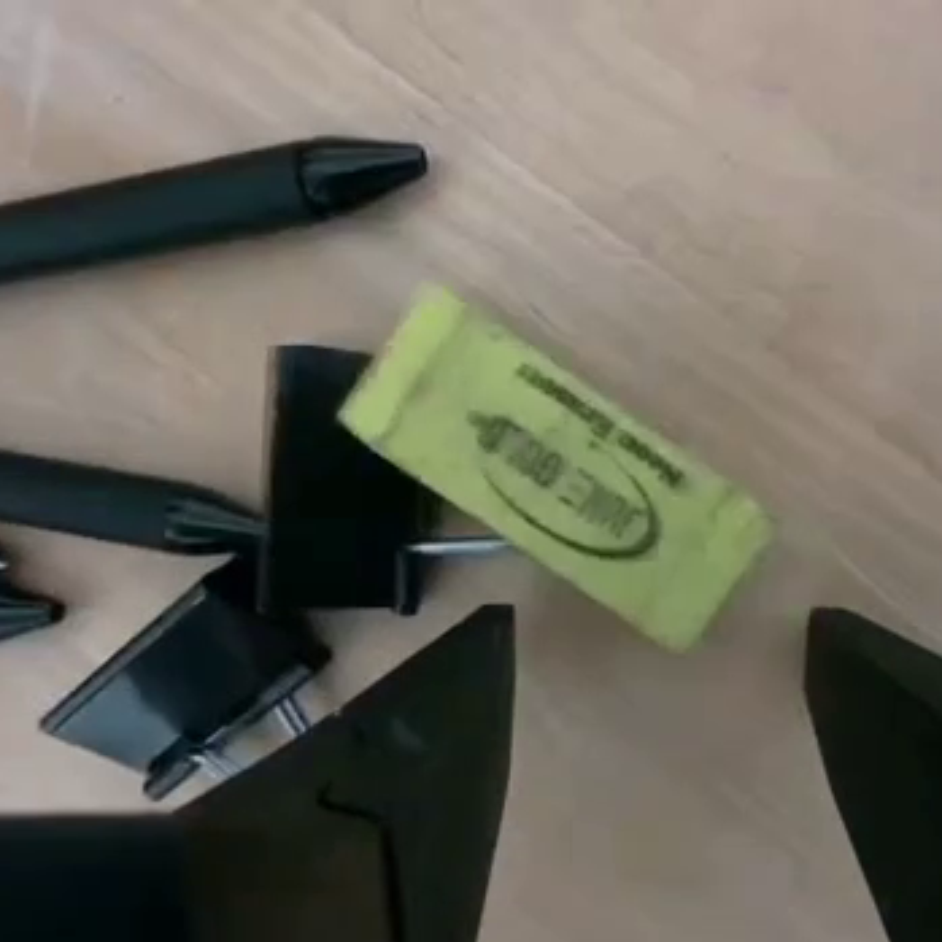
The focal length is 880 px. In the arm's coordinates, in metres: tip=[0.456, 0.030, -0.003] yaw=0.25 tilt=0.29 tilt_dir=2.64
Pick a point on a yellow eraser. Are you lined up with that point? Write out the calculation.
Yellow eraser: at (551, 506)
Where the gripper would land: (662, 637)
Offset right in the image ≈ -0.012 m
Offset up in the image ≈ 0.018 m
Image right, in the arm's axes = (cos(yaw), sin(yaw)) = (cos(0.25), sin(0.25)) = (0.969, 0.247)
Image up, in the arm's axes = (-sin(yaw), cos(yaw)) = (-0.247, 0.969)
Move = offset right × image right + offset up × image up = -0.012 × (0.969, 0.247) + 0.018 × (-0.247, 0.969) = (-0.016, 0.014) m
Goal = tip + move = (0.456, 0.030) + (-0.016, 0.014) = (0.440, 0.044) m
Distance to move = √((-0.016)² + 0.014²) = 0.021 m
Lined up (within 0.02 m)? 0.021 ≥ 0.02, so no
